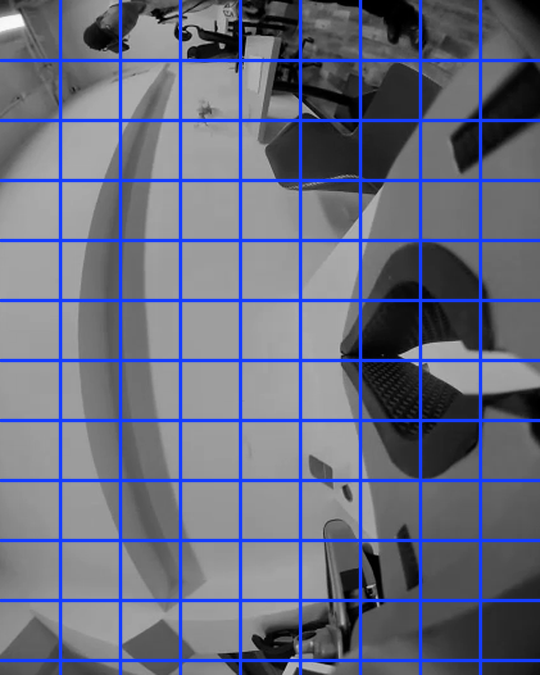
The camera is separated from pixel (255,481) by 21.5 in.
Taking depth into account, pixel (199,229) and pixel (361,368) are 32.6 in apart.
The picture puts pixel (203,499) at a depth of 19.6 in.
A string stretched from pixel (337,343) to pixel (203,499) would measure 26.0 in.
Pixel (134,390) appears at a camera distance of 21.1 in.
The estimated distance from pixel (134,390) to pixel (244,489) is 19.6 in.
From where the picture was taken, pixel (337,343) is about 20.5 in away.
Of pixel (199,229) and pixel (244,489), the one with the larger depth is pixel (199,229).
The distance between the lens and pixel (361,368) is 3.7 in.
